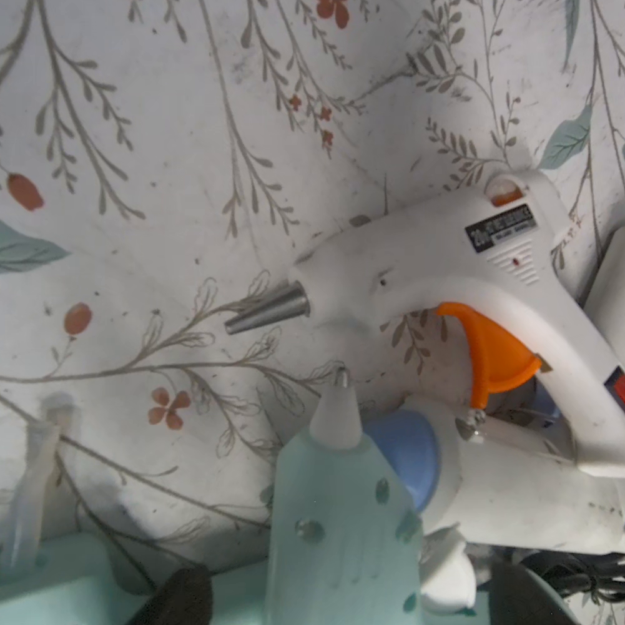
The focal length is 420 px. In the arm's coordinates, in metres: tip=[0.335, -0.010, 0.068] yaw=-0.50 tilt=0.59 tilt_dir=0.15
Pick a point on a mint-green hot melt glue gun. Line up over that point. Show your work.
Mint-green hot melt glue gun: pixel (342, 560)
Spot straight below the gripper: (343, 586)
Offset right in the image ≈ 0.000 m
Offset up in the image ≈ 0.007 m
Image right, in the arm's axes = (cos(yaw), sin(yaw)) = (cos(-0.50), sin(-0.50)) = (0.878, -0.479)
Image up, in the arm's axes = (-sin(yaw), cos(yaw)) = (0.479, 0.878)
Move = offset right × image right + offset up × image up = 0.000 × (0.878, -0.479) + 0.007 × (0.479, 0.878) = (0.003, 0.006) m
Target = tip + move = (0.335, -0.010) + (0.003, 0.006) = (0.338, -0.004) m
Length of the move = √(0.003² + 0.006²) = 0.007 m
Lined up before moving (within 0.02 m)? 0.007 < 0.02, so yes
